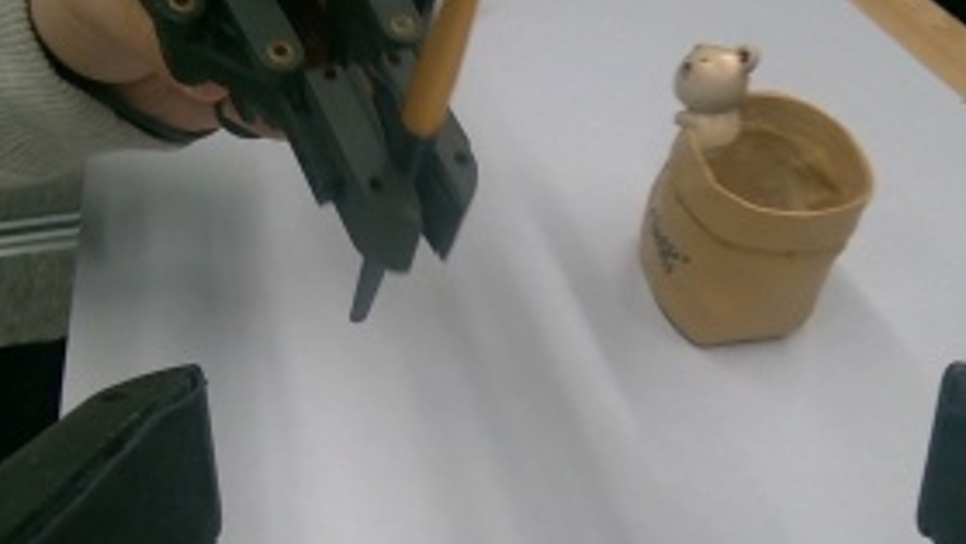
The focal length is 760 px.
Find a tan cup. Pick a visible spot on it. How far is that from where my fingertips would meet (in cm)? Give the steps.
Where the fingertips would meet: at (557, 386), depth ~ 11.2 cm
Tan cup: at (721, 275), depth ~ 28.6 cm
Forward = object depth - fingertip depth = 28.6 - 11.2 = 17.4 cm
Right of the fingertips ~ 7.6 cm
Down from the fingertips ~ -3.2 cm
Distance = sqrt(forward**2 + right**2 + down**2) = sqrt(17.4**2 + 7.6**2 + (-3.2)**2) = 19.3 cm
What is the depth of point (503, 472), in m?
0.274
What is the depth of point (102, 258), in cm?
33.1
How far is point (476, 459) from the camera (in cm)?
27.7
